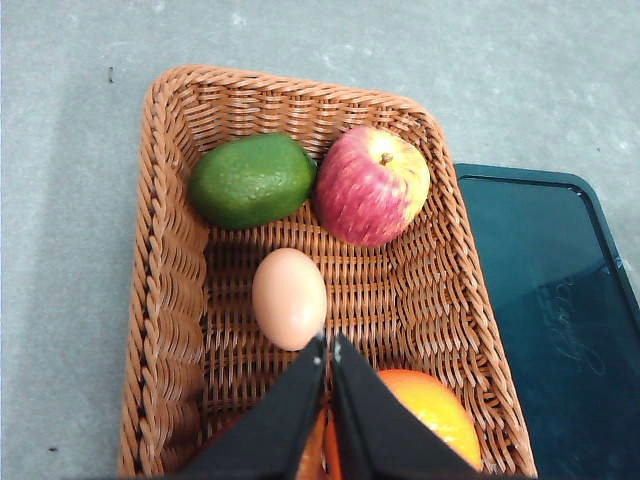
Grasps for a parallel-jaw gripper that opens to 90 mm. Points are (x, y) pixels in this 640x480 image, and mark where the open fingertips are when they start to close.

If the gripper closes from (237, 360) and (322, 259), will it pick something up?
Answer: Yes

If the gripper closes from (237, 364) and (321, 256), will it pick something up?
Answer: Yes

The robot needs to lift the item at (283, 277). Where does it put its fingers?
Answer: [[232, 319], [329, 293]]

